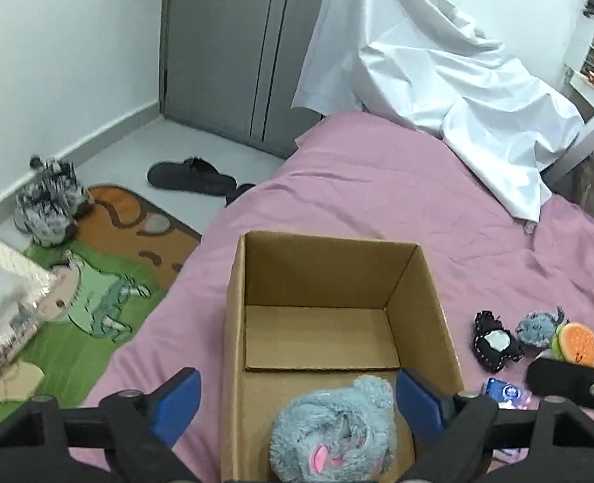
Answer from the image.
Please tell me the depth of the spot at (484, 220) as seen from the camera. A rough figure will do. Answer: Roughly 56 centimeters
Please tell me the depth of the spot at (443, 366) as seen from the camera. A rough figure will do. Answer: Roughly 27 centimeters
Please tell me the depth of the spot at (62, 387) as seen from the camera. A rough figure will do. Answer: Roughly 70 centimeters
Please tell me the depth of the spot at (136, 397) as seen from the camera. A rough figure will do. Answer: Roughly 10 centimeters
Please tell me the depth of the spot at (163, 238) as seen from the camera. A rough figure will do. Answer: Roughly 107 centimeters
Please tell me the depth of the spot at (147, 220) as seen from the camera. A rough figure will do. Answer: Roughly 111 centimeters
